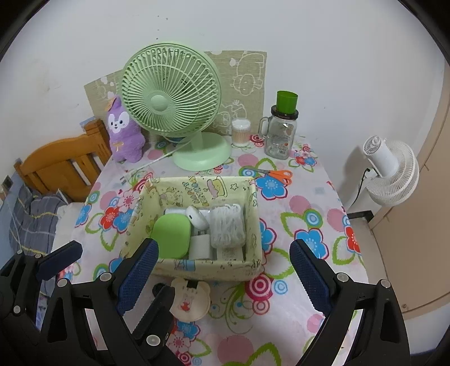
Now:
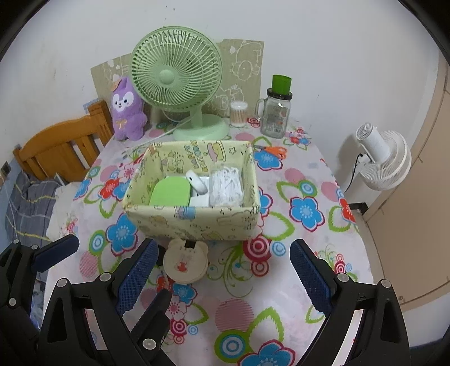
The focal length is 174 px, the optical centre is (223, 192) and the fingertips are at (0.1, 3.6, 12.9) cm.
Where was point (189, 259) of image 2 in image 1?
[191, 299]
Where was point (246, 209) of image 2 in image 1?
[247, 264]
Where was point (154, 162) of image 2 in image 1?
[152, 198]
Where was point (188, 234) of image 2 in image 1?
[190, 277]
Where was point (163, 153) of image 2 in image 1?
[161, 189]
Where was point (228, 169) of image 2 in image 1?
[229, 206]
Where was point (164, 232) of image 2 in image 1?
[166, 273]
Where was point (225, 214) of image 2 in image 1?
[225, 269]
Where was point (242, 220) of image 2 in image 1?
[243, 271]
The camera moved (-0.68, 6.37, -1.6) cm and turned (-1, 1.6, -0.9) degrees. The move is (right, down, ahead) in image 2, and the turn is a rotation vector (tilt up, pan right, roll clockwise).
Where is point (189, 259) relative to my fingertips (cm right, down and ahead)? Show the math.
In image 1: (191, 299)
Lens distortion: too large to triangulate
Depth by eye ≈ 26.3 cm
Right of the camera ≈ -5.6 cm
Down from the camera ≈ 10.8 cm
Offset = (right, down, depth) − fingertips = (-5.6, 10.8, 26.3) − (0.1, 3.6, 12.9) = (-5.7, 7.2, 13.4) cm
Between the fingers? no
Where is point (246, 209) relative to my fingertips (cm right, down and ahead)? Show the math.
In image 1: (247, 264)
Lens distortion: too large to triangulate
Depth by eye ≈ 21.6 cm
Right of the camera = (x − centre x) × depth ÷ focal length = (246 − 223) × 21.6 ÷ 174 = 2.9 cm
Down from the camera = (y − centre y) × depth ÷ focal length = (209 − 192) × 21.6 ÷ 174 = 2.1 cm
Offset = (right, down, depth) − fingertips = (2.9, 2.1, 21.6) − (0.1, 3.6, 12.9) = (2.8, -1.5, 8.7) cm
Between the fingers? no
